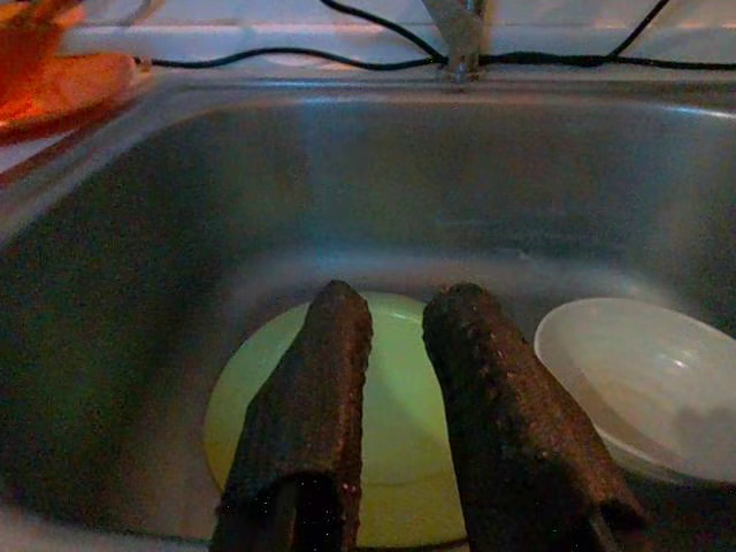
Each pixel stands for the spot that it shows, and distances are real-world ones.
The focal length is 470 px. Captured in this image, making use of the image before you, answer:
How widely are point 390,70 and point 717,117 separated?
0.887 feet

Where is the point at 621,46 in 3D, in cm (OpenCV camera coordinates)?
(24.0, -21.1, 42.7)

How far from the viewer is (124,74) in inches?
13.90

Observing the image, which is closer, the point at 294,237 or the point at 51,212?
the point at 51,212

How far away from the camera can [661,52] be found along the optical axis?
0.435 metres

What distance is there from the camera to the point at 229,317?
0.379 m

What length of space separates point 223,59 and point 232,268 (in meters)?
0.209

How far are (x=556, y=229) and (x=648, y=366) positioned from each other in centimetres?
14.8

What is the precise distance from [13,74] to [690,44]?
1.811 feet

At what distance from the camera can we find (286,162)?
388 mm

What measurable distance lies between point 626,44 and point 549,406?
1.580 feet

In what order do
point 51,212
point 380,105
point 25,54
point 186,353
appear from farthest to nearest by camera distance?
point 380,105 > point 186,353 > point 25,54 > point 51,212

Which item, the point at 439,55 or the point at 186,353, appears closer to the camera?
the point at 186,353

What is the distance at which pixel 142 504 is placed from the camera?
9.95 inches

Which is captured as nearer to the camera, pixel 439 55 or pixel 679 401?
pixel 679 401

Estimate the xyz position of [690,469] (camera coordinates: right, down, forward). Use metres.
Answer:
(0.187, 0.115, 0.262)

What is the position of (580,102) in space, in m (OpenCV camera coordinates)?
(0.176, -0.138, 0.375)

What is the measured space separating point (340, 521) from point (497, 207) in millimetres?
393

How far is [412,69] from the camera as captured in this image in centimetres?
42.9

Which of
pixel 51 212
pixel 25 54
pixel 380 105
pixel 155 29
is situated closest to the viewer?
pixel 51 212

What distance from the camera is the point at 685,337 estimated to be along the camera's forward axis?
0.345m

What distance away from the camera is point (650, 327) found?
1.166ft

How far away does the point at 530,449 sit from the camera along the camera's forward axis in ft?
0.194
